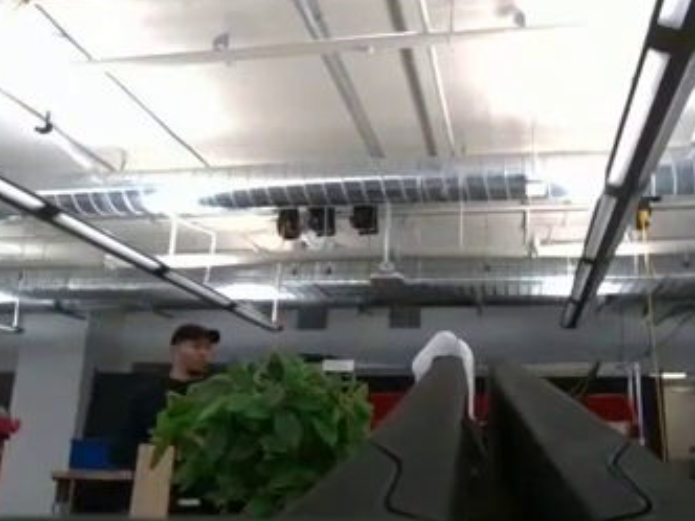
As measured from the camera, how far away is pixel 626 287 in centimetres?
384.1

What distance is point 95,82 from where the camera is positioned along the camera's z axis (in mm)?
2995

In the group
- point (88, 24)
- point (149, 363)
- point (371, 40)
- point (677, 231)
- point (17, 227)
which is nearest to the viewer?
point (371, 40)

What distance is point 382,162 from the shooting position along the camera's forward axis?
3219 millimetres

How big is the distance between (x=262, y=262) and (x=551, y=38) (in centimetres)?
210.1

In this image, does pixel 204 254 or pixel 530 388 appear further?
pixel 204 254

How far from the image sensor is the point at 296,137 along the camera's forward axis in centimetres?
329.8

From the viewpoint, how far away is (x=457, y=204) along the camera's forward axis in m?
3.593

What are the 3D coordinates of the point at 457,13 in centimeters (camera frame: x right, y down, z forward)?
(40.4, -89.9, 245.5)

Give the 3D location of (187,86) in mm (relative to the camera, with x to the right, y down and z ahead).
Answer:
(-673, -740, 3002)

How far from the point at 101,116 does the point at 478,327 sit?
2.400 metres

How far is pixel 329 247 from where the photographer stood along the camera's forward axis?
156.08 inches

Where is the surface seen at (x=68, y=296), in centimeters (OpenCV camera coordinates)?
(-157.7, 20.6, 405.7)

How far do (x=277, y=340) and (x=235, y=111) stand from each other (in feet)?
5.495

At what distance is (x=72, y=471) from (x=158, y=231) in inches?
51.21

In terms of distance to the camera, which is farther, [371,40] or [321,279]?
[321,279]

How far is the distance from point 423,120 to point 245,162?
38.30 inches

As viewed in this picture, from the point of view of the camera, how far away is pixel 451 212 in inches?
145.79

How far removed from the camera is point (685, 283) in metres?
3.761

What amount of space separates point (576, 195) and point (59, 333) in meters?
3.107

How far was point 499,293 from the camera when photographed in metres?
3.988

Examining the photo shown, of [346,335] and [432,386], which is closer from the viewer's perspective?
[432,386]

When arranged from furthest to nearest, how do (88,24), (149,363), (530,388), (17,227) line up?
(149,363), (17,227), (88,24), (530,388)
